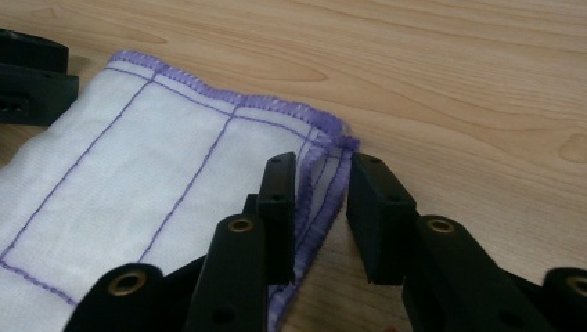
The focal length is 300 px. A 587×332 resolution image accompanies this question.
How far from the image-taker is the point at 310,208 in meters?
0.104

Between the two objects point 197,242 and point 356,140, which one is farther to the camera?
point 356,140

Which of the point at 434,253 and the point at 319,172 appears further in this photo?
the point at 319,172

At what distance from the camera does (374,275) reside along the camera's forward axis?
76 millimetres

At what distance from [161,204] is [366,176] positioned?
2.60 inches

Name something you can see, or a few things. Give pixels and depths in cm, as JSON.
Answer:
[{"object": "cloth", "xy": [139, 159], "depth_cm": 10.8}]

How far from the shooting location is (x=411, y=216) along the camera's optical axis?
2.82 inches

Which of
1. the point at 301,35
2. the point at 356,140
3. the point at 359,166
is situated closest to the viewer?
the point at 359,166

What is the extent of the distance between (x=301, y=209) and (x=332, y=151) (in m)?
0.023

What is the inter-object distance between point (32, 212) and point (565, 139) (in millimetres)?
212

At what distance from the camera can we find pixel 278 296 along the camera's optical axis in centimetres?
9.9

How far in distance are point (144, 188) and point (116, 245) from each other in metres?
0.019

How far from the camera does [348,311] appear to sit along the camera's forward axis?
0.316 feet

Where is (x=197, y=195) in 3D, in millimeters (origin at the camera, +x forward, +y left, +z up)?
(99, 31, -10)

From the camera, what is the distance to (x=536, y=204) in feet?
0.351

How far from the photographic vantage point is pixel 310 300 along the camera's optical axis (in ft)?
0.326

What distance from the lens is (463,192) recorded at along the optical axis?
112mm

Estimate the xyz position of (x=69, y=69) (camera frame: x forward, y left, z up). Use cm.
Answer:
(17.0, 12.7, 5.5)
